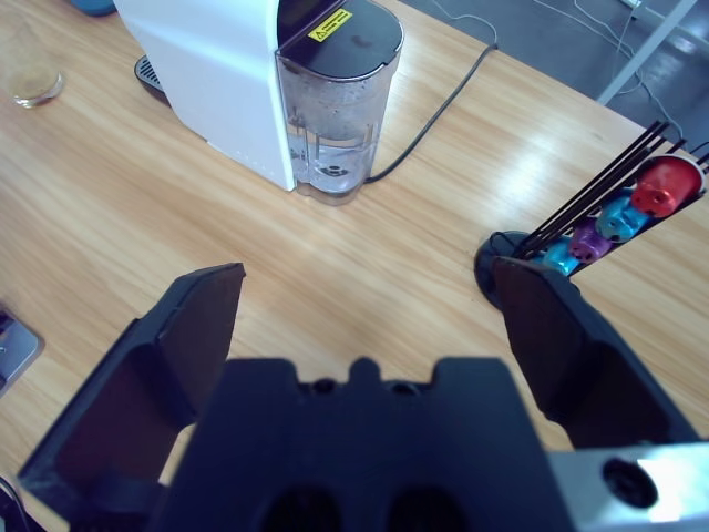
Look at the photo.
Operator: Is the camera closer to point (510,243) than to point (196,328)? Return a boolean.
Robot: False
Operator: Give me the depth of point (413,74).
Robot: Approximately 49.2 cm.
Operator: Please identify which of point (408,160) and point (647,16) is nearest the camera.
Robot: Closer: point (408,160)
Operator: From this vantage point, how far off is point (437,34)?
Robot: It's 53.1 cm away.
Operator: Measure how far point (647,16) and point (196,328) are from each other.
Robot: Roughly 337.5 cm.
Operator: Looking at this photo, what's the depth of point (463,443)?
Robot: Point (463,443) sits about 4.7 cm away.
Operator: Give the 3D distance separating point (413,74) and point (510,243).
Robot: approx 30.1 cm
